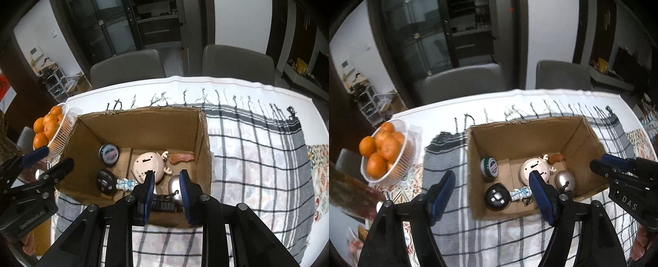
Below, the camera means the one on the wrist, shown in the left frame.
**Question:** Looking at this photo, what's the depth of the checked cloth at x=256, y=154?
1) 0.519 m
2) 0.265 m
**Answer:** 2)

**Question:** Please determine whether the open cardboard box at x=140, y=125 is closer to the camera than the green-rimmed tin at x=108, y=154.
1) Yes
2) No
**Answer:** 1)

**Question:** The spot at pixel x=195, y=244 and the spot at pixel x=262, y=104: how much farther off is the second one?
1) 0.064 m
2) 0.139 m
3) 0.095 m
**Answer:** 2)

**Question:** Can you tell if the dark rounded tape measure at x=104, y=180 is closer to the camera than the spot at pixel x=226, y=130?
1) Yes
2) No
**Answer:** 1)

